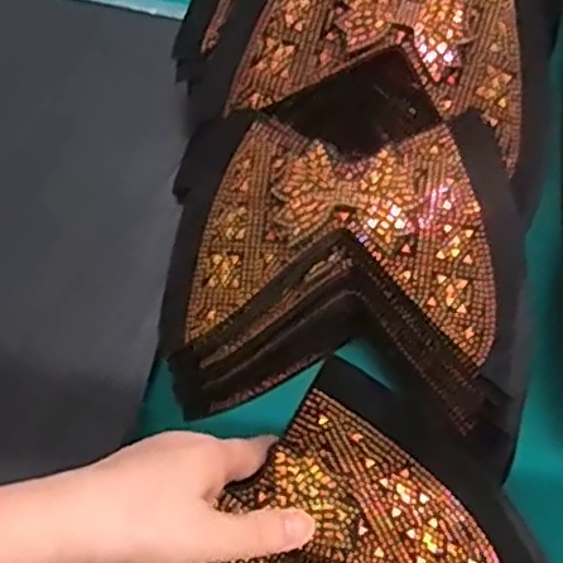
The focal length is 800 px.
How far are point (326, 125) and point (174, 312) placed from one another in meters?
0.165

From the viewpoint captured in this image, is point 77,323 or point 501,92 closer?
point 501,92

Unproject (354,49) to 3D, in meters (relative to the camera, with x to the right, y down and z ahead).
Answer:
(0.045, -0.135, 0.485)

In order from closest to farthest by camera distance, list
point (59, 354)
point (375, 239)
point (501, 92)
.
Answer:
point (375, 239), point (501, 92), point (59, 354)

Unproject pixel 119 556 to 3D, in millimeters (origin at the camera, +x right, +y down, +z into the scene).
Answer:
(-68, 117, 336)

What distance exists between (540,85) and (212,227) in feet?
0.740

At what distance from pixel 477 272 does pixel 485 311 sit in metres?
0.022

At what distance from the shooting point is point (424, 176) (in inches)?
17.65

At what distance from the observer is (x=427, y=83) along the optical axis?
19.02 inches

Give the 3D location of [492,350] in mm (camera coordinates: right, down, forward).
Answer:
(118, 39, 434)

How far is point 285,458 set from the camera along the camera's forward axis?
398 millimetres

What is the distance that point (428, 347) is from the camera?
46.3 centimetres

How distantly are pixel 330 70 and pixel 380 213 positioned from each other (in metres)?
0.104

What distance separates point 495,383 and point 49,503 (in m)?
0.238

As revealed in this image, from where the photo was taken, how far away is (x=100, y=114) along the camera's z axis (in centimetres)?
75.1

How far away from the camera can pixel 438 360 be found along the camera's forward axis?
1.524 feet

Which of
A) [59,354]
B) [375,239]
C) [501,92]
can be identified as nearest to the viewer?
[375,239]

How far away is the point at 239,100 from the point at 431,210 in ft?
0.462

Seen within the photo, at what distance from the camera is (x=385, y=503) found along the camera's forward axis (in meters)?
0.390

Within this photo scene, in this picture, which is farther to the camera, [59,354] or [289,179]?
[59,354]

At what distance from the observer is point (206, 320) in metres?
0.463

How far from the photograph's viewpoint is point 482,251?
44.1cm

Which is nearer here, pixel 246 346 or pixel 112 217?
pixel 246 346
